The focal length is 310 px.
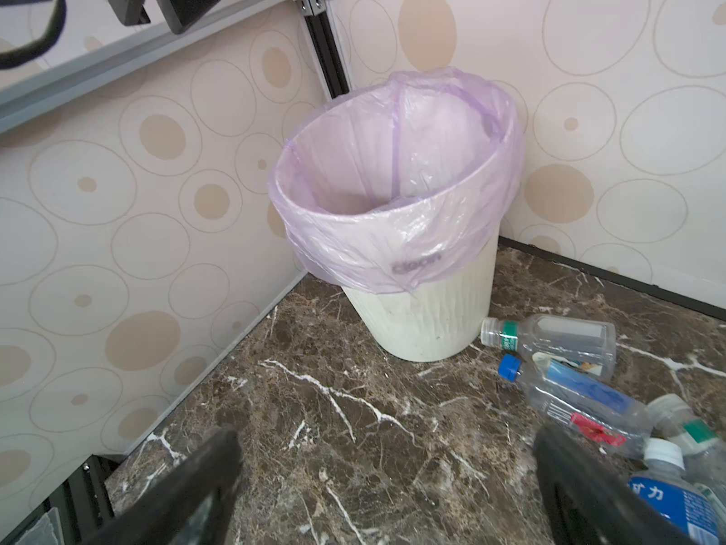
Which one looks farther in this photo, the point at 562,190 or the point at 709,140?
the point at 562,190

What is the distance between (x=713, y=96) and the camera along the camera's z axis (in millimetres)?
289

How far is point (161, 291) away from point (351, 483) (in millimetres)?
422

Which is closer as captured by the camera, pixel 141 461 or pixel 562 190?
pixel 562 190

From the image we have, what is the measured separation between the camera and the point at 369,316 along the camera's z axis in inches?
16.15

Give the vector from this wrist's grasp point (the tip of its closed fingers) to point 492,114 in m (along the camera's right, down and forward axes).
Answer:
(0.140, -0.215, 0.233)

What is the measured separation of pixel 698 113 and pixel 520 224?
0.28m

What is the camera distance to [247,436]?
49.1 centimetres

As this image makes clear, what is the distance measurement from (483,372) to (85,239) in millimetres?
589

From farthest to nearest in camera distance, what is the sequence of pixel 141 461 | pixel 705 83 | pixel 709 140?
pixel 141 461 > pixel 709 140 > pixel 705 83

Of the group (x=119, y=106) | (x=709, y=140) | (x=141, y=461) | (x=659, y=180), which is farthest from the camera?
(x=141, y=461)

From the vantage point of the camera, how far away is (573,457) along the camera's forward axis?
73mm

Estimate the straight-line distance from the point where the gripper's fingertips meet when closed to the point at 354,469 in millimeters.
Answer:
376

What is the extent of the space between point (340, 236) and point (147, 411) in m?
0.56

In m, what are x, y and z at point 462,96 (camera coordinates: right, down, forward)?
(0.126, -0.208, 0.371)

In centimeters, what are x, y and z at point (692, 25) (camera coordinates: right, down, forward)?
(32.4, -22.8, 27.0)

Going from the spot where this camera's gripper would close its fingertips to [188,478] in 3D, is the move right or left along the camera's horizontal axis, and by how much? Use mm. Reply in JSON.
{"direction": "left", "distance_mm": 48}

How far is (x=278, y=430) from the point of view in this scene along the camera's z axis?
483 millimetres

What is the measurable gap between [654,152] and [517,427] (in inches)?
14.66

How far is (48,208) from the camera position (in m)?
0.42

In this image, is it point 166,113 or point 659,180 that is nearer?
point 659,180

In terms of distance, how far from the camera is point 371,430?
0.44 meters

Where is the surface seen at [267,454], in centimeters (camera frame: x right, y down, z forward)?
(-13.7, 25.0, 46.6)

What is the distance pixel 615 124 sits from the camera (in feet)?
1.19

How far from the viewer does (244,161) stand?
0.57 m

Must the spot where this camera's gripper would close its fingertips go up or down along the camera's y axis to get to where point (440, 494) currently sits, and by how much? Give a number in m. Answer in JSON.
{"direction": "down", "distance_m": 0.203}
